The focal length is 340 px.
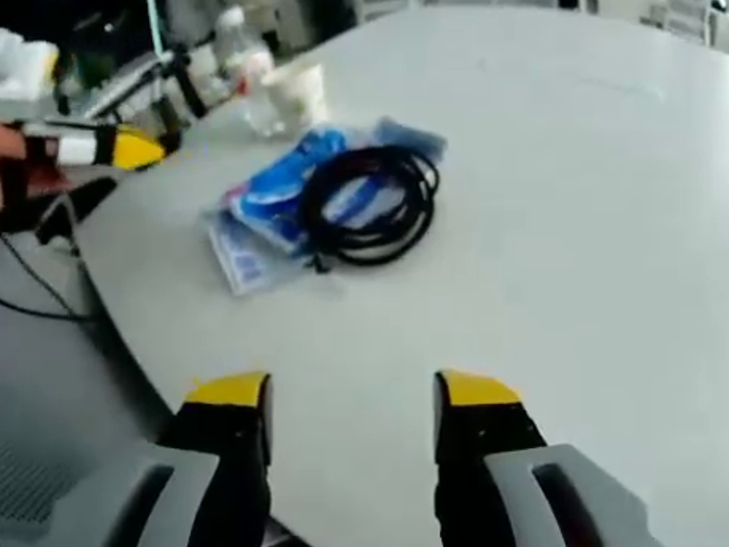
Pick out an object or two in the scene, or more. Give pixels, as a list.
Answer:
- grey chair [8, 471]
- cable [369, 204]

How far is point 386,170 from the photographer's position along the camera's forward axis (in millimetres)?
265

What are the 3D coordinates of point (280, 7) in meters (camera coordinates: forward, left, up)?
(3.038, 0.986, 3.179)

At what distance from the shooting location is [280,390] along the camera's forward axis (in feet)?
0.607

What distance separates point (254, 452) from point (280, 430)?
0.373 ft

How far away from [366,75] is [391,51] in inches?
5.06

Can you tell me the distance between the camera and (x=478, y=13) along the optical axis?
2.148 ft

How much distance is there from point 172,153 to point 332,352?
0.459 meters

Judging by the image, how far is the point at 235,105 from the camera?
20.73 inches

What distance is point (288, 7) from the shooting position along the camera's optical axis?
9.847 ft

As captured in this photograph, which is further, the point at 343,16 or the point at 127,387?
the point at 343,16

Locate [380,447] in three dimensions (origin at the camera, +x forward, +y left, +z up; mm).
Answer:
(154, -9, -88)

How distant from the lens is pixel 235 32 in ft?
0.977

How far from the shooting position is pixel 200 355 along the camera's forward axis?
210 millimetres

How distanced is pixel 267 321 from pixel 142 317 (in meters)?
0.129

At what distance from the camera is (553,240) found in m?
0.204

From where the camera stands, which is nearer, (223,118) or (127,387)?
(127,387)
